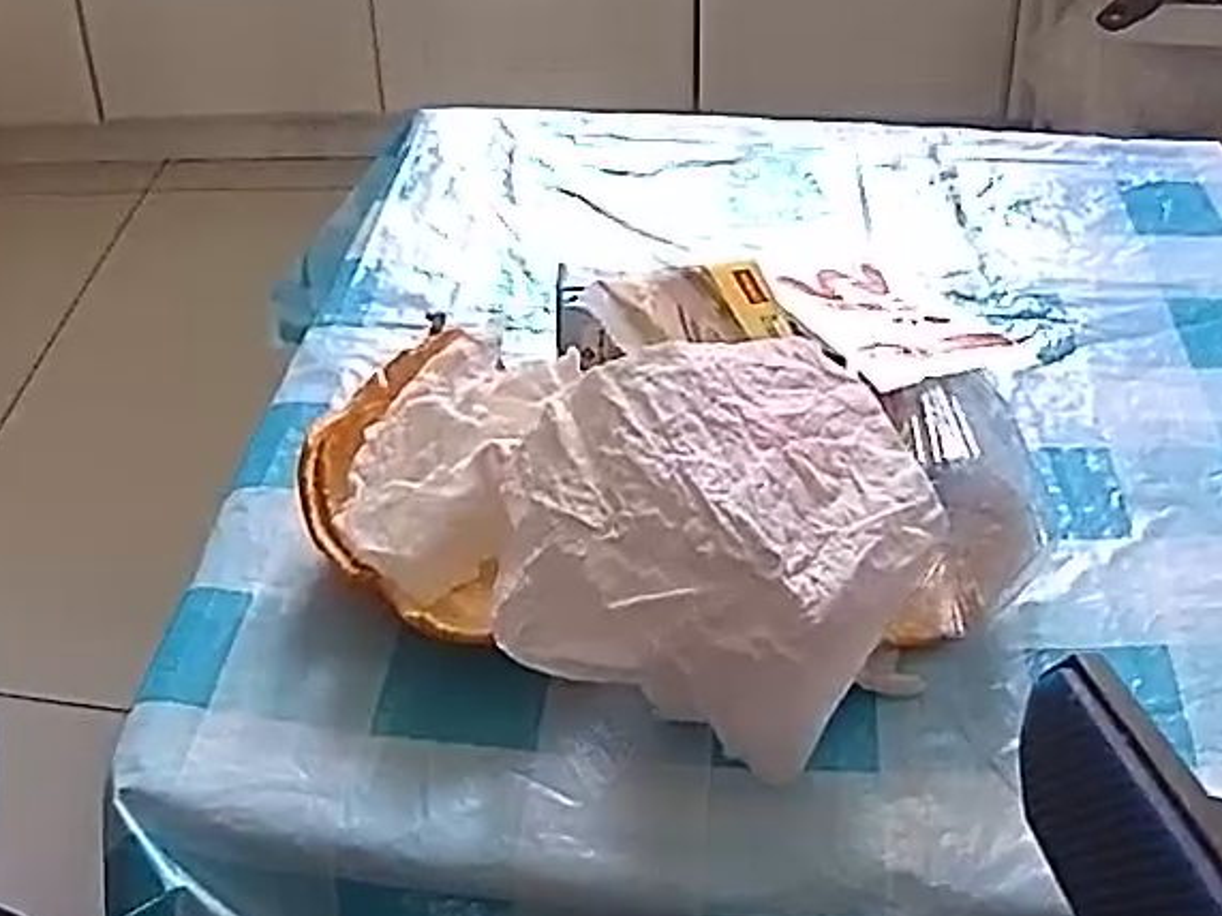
the white plastic bag at x=724, y=518 how wide
1: 6.1cm
2: 13.0cm
3: 27.4cm
4: 58.0cm
Answer: 2
